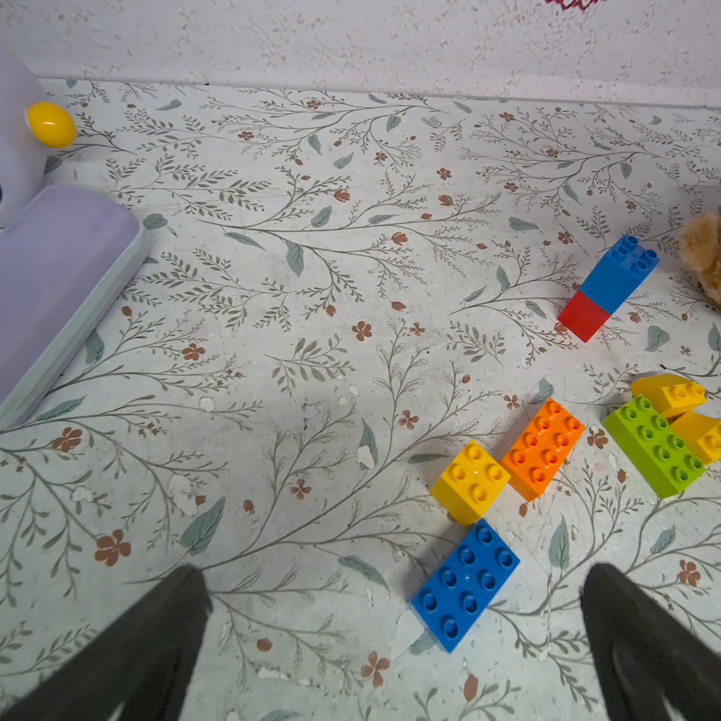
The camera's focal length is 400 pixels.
(1) As the frame is displayed, does the lego at pixel x=638, y=429 sit down or up from the blue brick at pixel x=474, y=572?
Solution: up
(2) So if the lego at pixel x=638, y=429 were to go to where the yellow brick at pixel x=711, y=439 is, what's that move in the camera's left/right, up/down and forward/back? (in millimeters) Count right and down and forward as positive.
Solution: [45, 5, -8]
(3) Quick one: the lego at pixel x=638, y=429 wider than 10 millimetres? Answer yes or no.
Solution: Yes
(4) The yellow brick at pixel x=711, y=439 is where the blue brick at pixel x=474, y=572 has to end up. Which way does it move, left or right?
Solution: right
